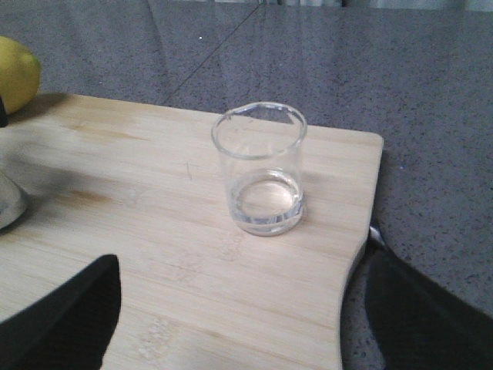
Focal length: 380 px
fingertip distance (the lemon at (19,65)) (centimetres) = 30.1
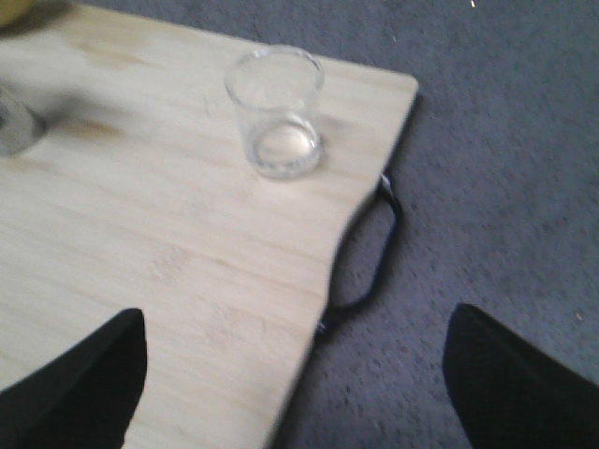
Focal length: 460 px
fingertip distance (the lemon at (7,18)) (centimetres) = 35.9
